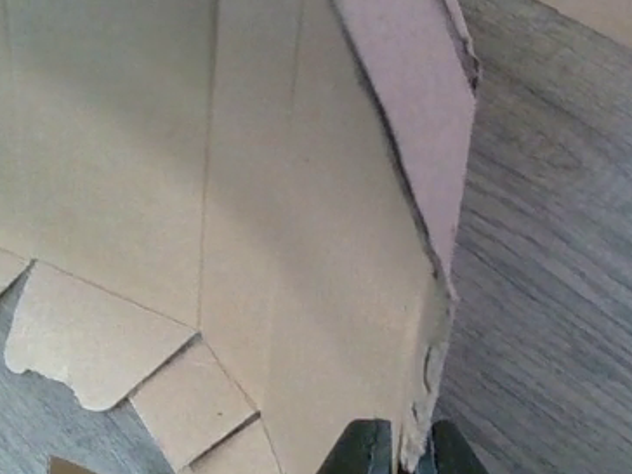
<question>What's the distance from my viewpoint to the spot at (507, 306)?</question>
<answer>Approx. 29.2 cm</answer>
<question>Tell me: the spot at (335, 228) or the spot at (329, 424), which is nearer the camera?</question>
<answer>The spot at (335, 228)</answer>
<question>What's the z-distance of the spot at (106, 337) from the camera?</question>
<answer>Approx. 29.6 cm</answer>
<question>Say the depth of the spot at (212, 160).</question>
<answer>Approx. 20.2 cm</answer>
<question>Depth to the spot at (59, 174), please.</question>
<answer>Approx. 25.9 cm</answer>
